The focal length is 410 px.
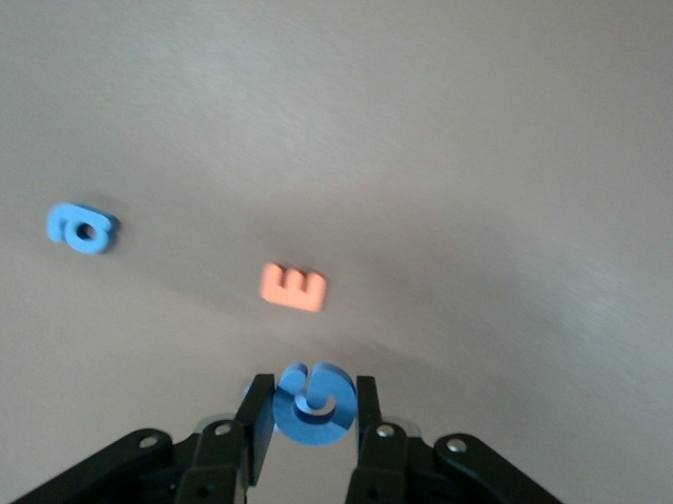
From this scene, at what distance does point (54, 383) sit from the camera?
0.244 meters

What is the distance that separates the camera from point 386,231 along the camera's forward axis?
0.218 meters

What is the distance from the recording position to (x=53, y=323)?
0.237m

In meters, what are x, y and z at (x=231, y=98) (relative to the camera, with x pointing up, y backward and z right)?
(0.082, -0.210, -0.056)

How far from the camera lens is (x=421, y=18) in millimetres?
199

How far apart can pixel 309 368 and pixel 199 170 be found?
12.5 centimetres

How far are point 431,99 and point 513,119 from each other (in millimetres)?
43

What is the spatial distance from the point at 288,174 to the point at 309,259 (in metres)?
0.047

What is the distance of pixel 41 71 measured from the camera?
8.33 inches

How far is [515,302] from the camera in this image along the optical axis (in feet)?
0.727

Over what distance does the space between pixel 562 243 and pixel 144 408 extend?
25.7cm

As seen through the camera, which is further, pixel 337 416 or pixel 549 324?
pixel 549 324

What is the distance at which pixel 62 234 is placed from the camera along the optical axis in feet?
0.725

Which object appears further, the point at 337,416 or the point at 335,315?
the point at 335,315

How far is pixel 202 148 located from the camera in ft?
0.705

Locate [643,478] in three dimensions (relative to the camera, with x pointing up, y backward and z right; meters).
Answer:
(-0.130, -0.237, 0.177)

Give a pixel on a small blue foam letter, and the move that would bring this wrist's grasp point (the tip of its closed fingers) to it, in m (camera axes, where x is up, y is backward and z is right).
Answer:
(312,405), offset (0.008, 0.016, 0.000)
